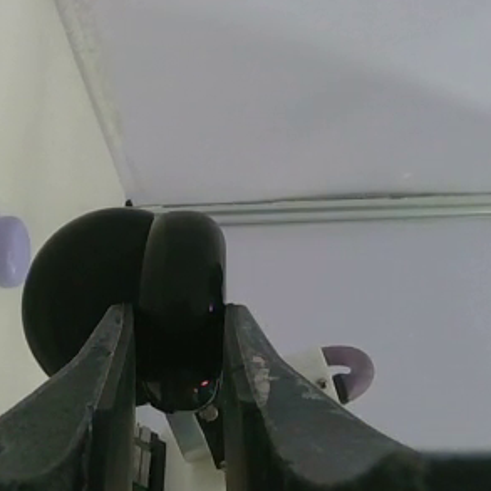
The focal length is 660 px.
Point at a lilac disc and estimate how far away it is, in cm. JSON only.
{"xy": [5, 248], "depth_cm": 42.7}
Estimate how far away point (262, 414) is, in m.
0.087
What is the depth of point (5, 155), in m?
0.478
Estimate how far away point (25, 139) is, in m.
0.528
